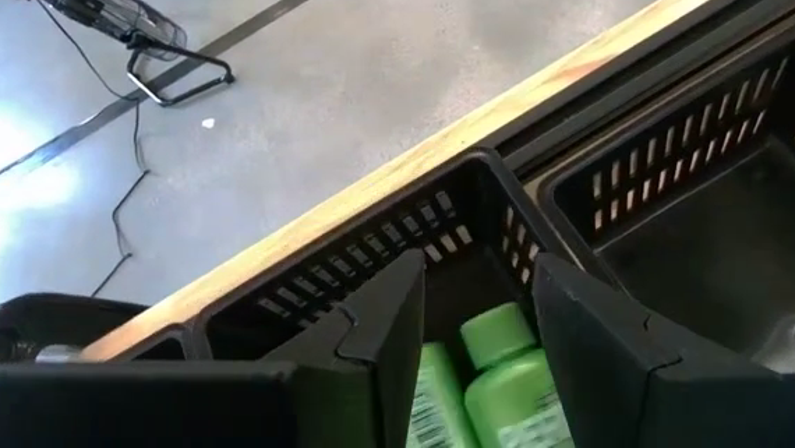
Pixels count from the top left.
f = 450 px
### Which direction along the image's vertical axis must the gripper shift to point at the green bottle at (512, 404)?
Down.

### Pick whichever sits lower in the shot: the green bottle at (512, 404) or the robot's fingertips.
The green bottle at (512, 404).

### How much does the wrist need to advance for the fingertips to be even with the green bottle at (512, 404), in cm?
1.0 centimeters.

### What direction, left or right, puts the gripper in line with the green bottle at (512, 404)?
Right.

